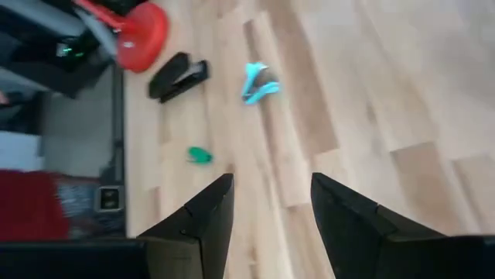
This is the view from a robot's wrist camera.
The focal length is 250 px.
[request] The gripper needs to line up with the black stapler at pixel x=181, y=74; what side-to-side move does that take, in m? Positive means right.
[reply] -0.122
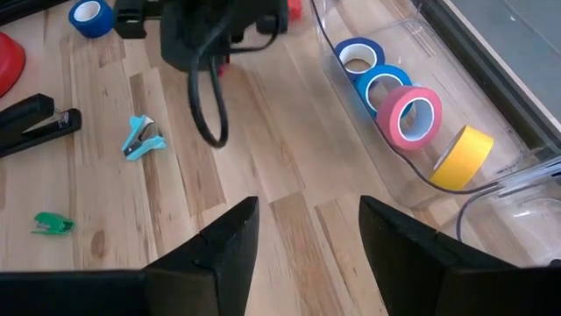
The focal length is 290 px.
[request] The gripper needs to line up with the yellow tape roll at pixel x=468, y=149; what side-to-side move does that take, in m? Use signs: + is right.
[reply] +0.144
